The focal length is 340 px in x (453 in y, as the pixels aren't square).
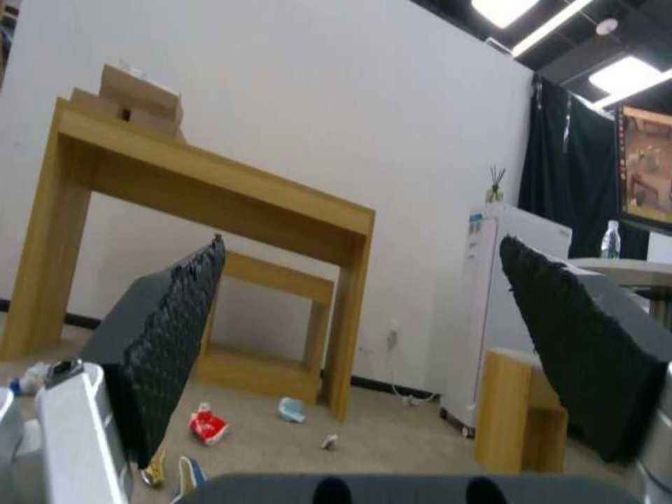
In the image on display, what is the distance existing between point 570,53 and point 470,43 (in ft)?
12.725

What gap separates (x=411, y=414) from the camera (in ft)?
6.412

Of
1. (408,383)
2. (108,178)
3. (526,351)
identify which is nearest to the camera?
(108,178)

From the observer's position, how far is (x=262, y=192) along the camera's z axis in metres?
1.492

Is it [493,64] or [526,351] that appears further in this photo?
[493,64]

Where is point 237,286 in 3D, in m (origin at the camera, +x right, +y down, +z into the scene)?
(-0.597, 0.165, 2.032)

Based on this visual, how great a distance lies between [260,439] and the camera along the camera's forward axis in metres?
1.180

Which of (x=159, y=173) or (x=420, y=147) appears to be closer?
(x=159, y=173)

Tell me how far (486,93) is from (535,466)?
6.370 feet

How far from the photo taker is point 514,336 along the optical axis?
1903 millimetres

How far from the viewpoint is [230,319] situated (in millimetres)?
2018

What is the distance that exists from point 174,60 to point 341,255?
1.290m

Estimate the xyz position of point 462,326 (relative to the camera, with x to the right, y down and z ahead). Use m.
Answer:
(0.746, 0.342, 2.010)

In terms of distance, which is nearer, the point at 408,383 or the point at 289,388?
the point at 289,388

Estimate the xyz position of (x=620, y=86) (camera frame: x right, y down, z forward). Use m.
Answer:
(4.103, -1.773, 4.867)

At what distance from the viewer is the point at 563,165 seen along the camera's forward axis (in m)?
2.721

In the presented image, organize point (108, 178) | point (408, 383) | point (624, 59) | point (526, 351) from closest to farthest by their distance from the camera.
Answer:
point (108, 178)
point (526, 351)
point (408, 383)
point (624, 59)

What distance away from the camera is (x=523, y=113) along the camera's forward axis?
2.669 m

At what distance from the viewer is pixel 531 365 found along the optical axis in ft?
4.789

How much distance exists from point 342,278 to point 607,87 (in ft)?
17.549

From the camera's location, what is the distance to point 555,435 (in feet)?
5.126

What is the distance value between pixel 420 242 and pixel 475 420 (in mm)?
942

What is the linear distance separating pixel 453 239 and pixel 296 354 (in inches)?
50.40
